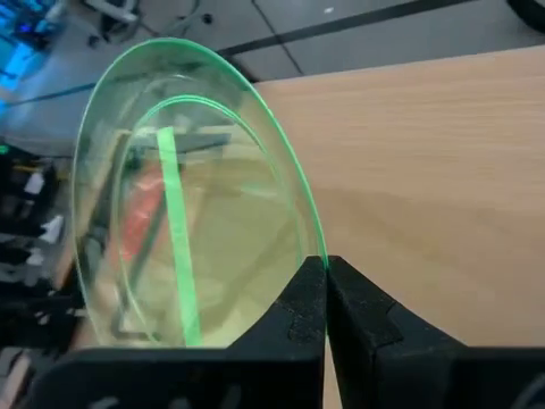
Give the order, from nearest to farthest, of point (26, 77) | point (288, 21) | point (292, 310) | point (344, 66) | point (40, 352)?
point (292, 310) → point (40, 352) → point (344, 66) → point (288, 21) → point (26, 77)

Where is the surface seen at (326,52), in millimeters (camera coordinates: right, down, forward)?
(256, -713, 1727)

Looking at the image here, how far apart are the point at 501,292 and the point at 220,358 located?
0.136 metres

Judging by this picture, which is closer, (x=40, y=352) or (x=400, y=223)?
(x=400, y=223)

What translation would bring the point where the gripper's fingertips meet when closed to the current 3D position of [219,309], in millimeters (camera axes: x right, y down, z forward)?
(-39, 26, 53)

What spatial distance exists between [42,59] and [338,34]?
4316 mm

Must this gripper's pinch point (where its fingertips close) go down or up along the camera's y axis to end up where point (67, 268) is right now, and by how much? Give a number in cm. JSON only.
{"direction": "down", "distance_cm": 9.9}

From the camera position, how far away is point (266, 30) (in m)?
2.153

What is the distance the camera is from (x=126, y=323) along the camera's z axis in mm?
187

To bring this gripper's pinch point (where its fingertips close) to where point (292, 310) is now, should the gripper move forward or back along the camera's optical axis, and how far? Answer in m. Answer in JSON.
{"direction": "back", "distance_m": 0.037}

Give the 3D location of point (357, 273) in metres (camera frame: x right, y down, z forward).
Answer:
(0.021, 0.017, 0.091)

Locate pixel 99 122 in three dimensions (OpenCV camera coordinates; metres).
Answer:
(-0.086, -0.041, 0.187)

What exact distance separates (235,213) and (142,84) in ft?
0.243

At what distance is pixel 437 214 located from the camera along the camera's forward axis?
160 mm

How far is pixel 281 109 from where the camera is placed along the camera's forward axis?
0.253 meters

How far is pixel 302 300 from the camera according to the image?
0.075 m

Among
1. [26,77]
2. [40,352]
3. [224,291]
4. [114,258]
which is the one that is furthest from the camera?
[26,77]

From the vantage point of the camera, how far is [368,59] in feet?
5.055

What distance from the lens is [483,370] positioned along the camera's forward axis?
0.034 meters

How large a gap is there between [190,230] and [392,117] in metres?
0.119

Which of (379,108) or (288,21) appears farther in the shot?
(288,21)

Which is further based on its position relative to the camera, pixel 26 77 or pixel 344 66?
pixel 26 77

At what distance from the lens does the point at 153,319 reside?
0.179 meters

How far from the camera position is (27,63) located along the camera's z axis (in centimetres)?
425.4

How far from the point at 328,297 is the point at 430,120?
0.129 m

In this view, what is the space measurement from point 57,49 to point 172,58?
5.393 metres

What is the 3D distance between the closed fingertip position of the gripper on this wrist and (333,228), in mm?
84
